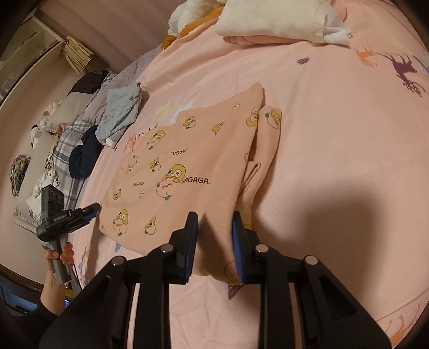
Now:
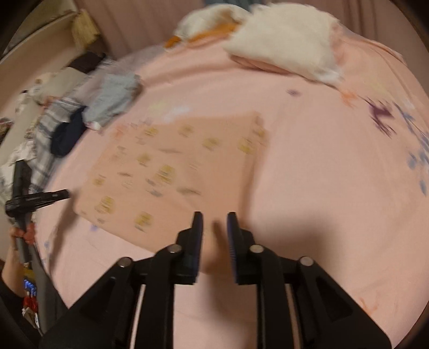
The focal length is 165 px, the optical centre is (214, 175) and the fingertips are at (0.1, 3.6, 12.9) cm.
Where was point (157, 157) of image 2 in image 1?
[166, 159]
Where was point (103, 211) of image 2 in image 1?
[120, 224]
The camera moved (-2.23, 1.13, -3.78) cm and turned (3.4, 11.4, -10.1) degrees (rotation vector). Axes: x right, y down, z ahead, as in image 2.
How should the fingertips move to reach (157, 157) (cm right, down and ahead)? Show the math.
Match in image 1: (166, 159)
Lens distortion: small
With the camera's turn undone = (166, 159) rotated by (-3.4, -11.4, 10.1) degrees = (131, 156)
Parallax in x = 131 − 157 = -26 px
Pixels from centre = 131 − 214 = -83 px
Depth = (focal length × move right − pixels from centre × move ahead) ÷ parallax = (165 × (-2.23) − (-83) × (-3.78)) ÷ (-26) = (-367.95 − 313.74) ÷ (-26) = -681.69 ÷ (-26) = 26.2 cm
Right of the camera ≈ -9.5 cm
Down from the camera ≈ -3.0 cm
Offset = (right, down, depth) − fingertips = (-9.5, -3.0, 26.2) − (0.1, 3.6, 12.9) = (-9.6, -6.6, 13.3) cm
Would closing now pinch that exact spot? no
